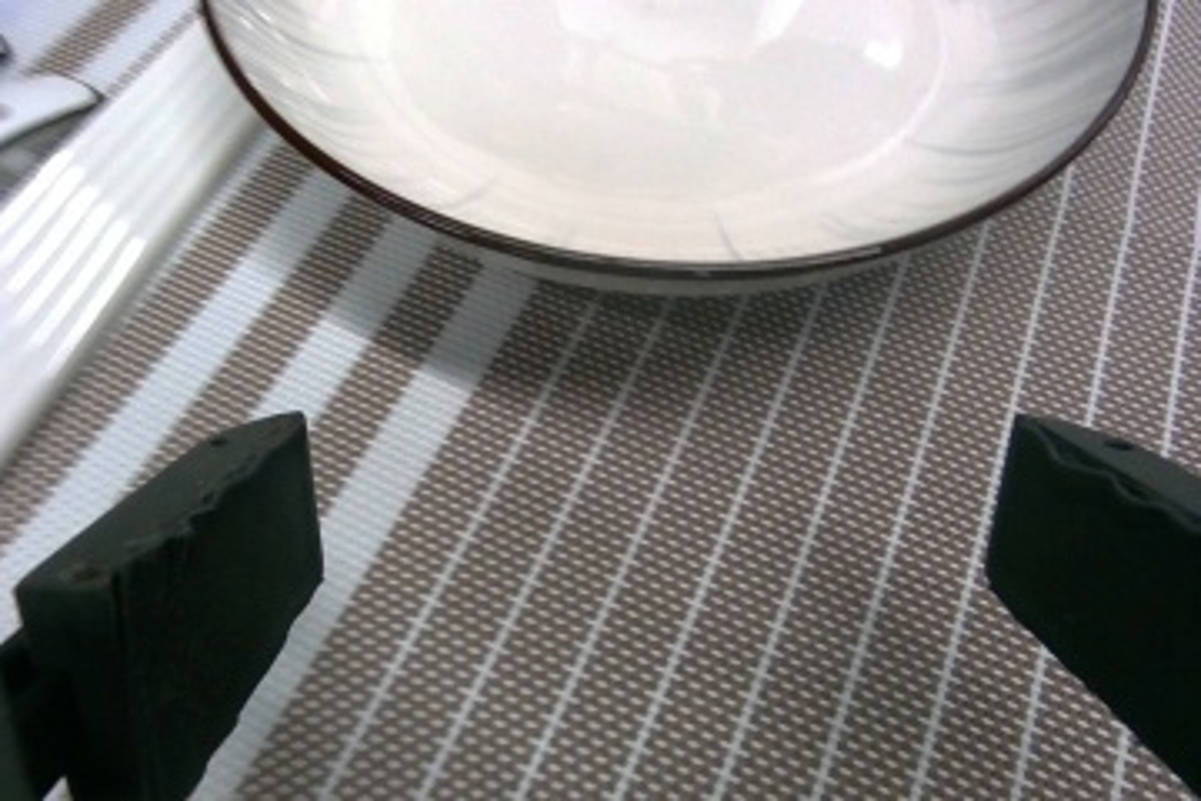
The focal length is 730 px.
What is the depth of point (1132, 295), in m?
0.138
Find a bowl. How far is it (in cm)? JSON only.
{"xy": [668, 145], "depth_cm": 15.0}
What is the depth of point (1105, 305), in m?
0.137
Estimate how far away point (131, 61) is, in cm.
16.9
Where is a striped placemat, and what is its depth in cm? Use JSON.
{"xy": [652, 605], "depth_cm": 11.5}
